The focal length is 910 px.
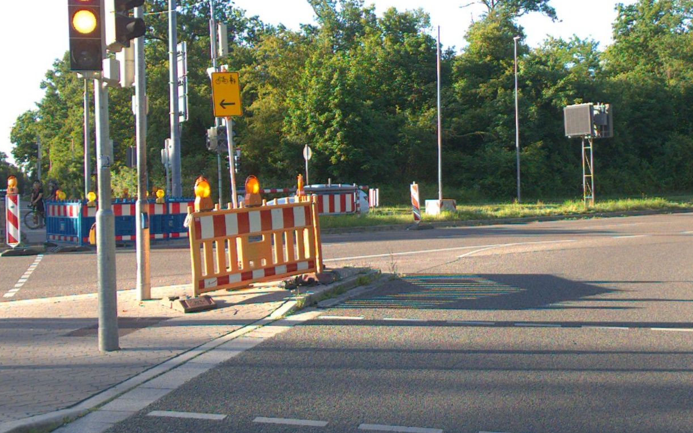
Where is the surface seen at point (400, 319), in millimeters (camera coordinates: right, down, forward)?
(585, 1047, 9815)

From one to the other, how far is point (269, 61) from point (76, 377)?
55498mm

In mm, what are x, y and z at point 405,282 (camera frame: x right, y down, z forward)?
(844, 898, 13040)

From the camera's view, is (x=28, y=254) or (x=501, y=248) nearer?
(x=501, y=248)

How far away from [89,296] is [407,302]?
435 cm

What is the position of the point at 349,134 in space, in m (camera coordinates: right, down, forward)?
(0.17, -4.73, 55.20)

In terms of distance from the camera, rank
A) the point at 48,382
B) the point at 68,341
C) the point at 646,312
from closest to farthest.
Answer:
the point at 48,382
the point at 68,341
the point at 646,312

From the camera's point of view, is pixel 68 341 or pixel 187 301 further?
pixel 187 301

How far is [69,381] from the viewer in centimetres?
711

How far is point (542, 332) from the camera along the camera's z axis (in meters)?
9.02

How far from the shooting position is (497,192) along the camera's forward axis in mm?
58904

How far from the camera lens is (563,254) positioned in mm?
17214

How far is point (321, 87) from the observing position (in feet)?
181

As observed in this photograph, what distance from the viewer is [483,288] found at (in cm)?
1232

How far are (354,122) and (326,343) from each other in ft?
154

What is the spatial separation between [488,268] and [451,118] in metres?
48.7

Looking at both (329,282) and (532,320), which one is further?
(329,282)

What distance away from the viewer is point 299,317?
1002cm

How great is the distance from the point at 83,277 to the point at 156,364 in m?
8.13

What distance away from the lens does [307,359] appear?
7.81 meters

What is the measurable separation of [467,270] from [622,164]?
56.3 meters

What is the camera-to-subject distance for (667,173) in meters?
67.3

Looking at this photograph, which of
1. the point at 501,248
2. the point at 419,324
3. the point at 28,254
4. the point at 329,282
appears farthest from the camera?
the point at 28,254
